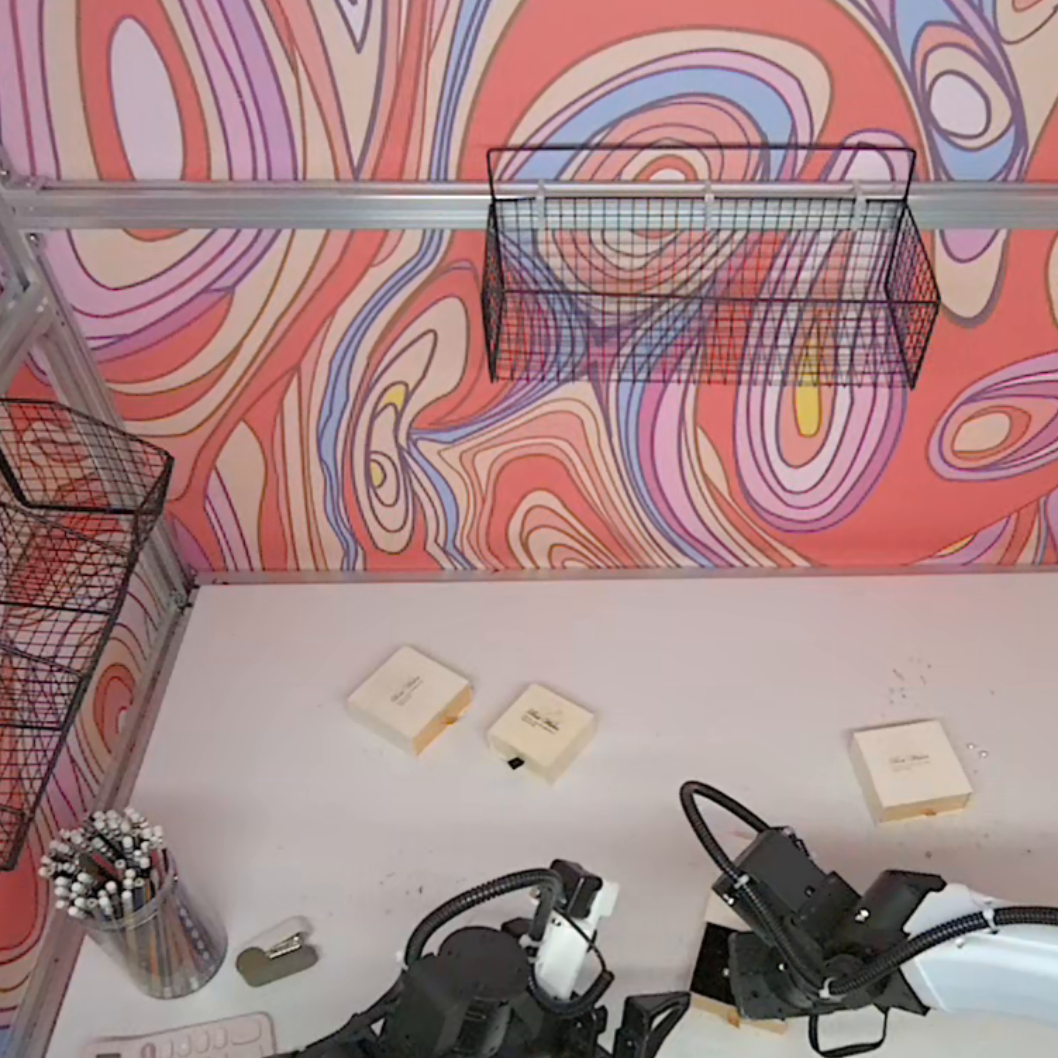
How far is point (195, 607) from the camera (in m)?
1.207
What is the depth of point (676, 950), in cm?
91.8
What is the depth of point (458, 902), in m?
0.573
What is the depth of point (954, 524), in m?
1.218
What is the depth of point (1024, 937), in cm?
56.3
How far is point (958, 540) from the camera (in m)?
1.241
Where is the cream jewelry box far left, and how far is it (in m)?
(413, 696), 1.065 m
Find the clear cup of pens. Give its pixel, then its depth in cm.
(117, 878), 77.6 cm
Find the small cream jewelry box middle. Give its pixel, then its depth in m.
(540, 730), 1.043 m
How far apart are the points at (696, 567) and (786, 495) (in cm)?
14.5
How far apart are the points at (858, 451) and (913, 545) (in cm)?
16.0
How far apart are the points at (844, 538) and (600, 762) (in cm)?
41.9
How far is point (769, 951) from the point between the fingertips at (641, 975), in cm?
10.2
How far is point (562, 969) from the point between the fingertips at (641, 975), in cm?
11.3
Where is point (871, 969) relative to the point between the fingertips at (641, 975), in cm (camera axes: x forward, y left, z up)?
-16.3, -13.7, 5.1
